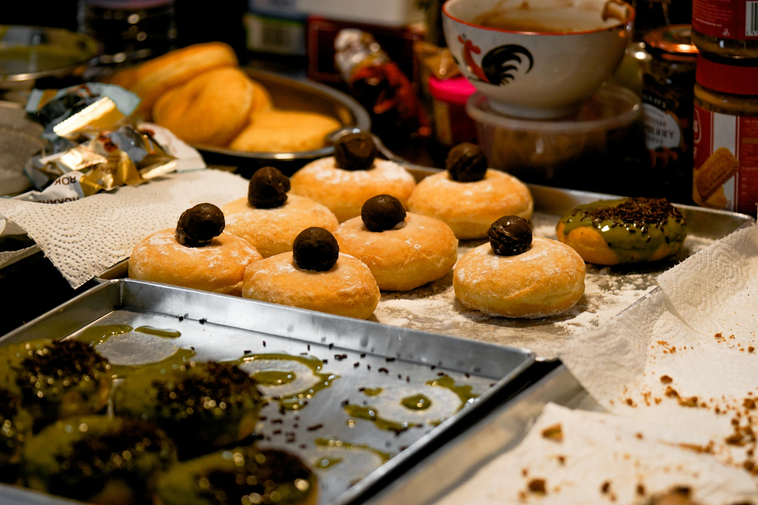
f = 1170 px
Compute the real length of the green glazed donut at [193, 403]. (Unit: mm)

It's 82 millimeters long.

What is the Euclidean distance between the metal bowl of buns at [292, 101] and the dark glass jar at [669, 108]? (Unit: mm)

About 399 millimeters.

Quick one: depth of the green glazed donut at [193, 403]? (Unit: mm)

About 658 millimeters.

depth from camera for the metal bowl of buns at [292, 101]
(Unit: mm)

1153 millimeters.

